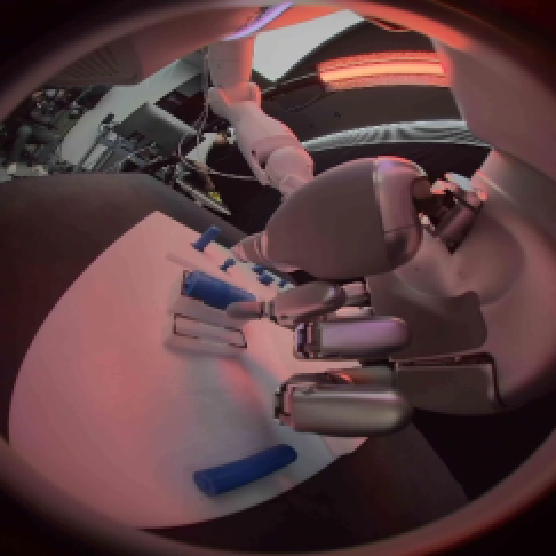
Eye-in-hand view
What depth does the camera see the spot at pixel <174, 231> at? 23.8 centimeters
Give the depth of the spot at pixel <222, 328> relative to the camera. 12.6 centimeters
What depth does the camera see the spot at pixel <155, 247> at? 16.9 centimeters
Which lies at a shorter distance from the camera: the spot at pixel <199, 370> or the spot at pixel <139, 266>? the spot at pixel <199, 370>
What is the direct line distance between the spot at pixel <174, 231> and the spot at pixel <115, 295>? 18.3 centimeters
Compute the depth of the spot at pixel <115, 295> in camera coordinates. 9.1 centimeters
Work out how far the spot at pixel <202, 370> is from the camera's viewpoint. 9.5 centimeters
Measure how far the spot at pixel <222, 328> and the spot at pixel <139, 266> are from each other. 8.8 centimeters
